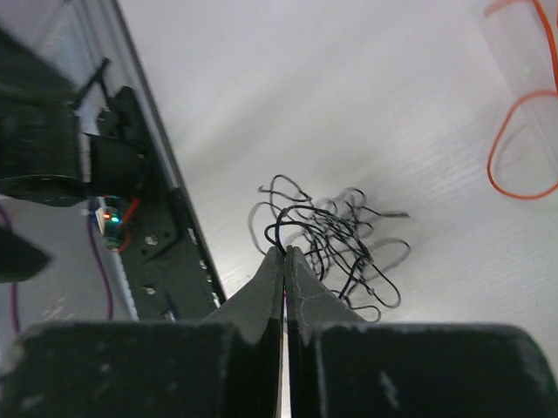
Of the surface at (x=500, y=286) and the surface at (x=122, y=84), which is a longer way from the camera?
the surface at (x=122, y=84)

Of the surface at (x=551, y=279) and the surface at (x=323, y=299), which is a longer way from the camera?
the surface at (x=551, y=279)

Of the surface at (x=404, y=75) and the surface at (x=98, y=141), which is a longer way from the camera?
the surface at (x=98, y=141)

